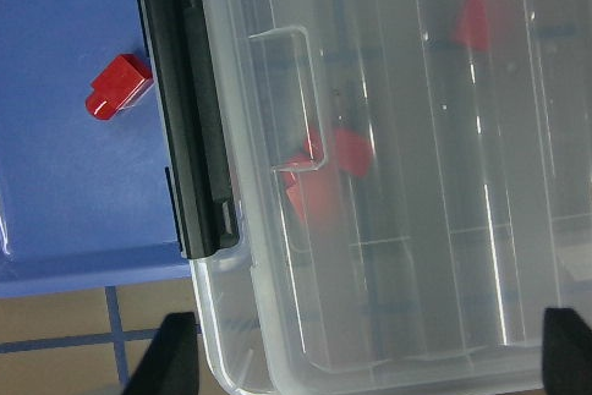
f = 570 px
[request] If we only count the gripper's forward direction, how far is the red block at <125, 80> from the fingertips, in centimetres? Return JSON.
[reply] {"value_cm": 31}
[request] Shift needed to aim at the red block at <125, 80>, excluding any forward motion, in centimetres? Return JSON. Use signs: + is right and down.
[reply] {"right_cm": -18, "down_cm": -5}
